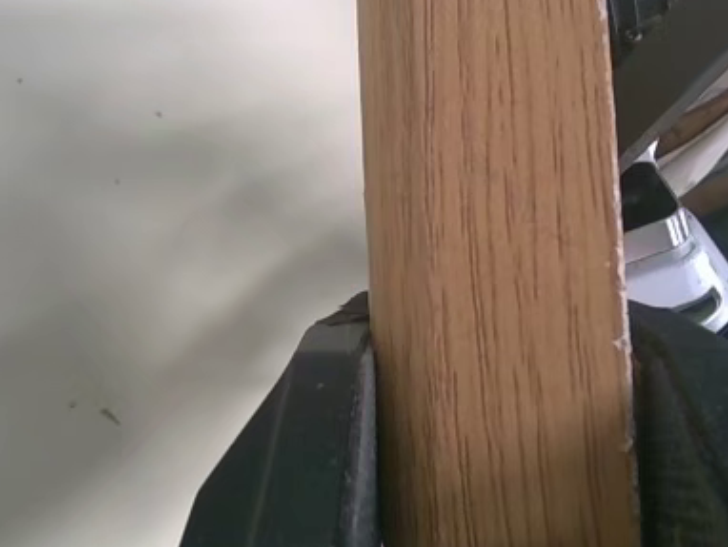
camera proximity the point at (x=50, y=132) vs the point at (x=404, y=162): the point at (x=404, y=162)
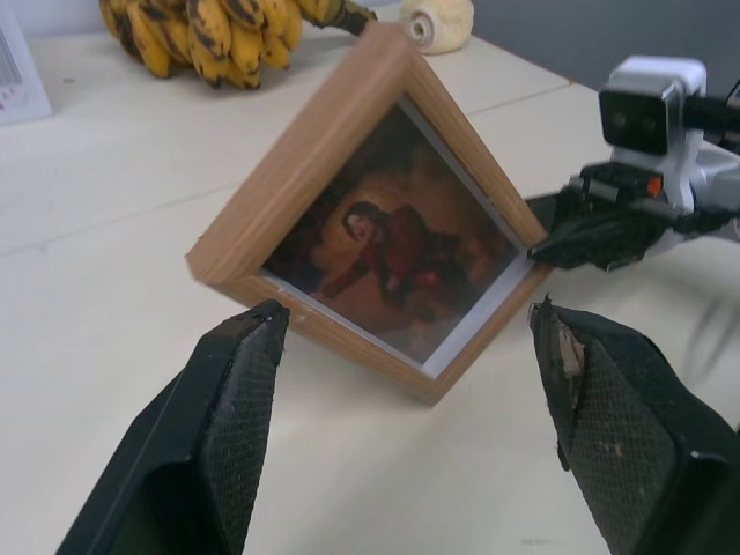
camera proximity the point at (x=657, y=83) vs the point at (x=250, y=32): the point at (x=657, y=83)
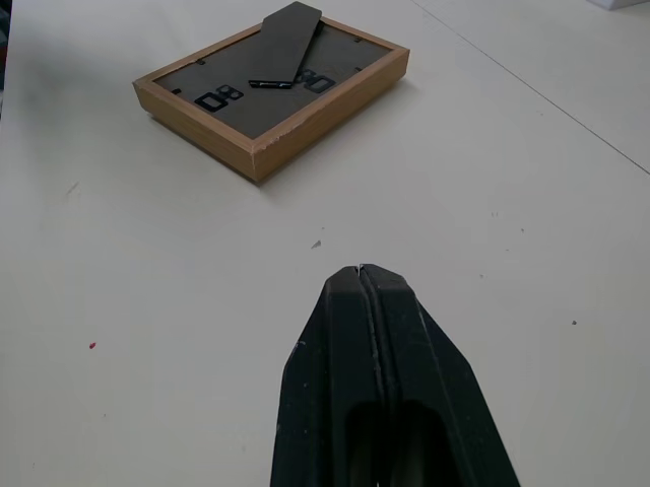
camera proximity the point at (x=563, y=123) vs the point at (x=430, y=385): the point at (x=430, y=385)
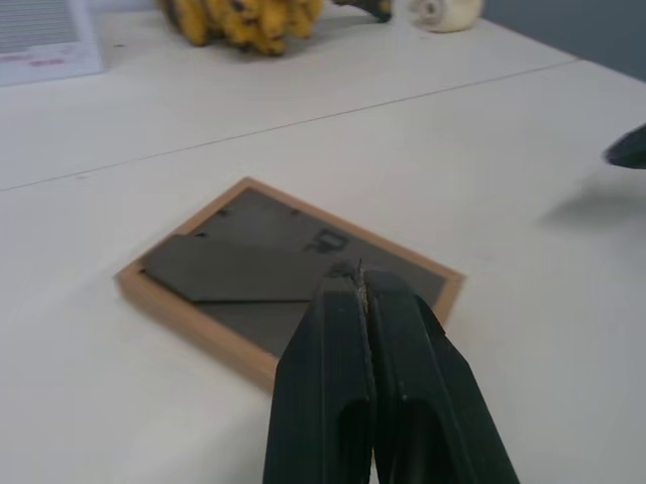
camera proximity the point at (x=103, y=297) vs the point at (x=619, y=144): the point at (x=103, y=297)
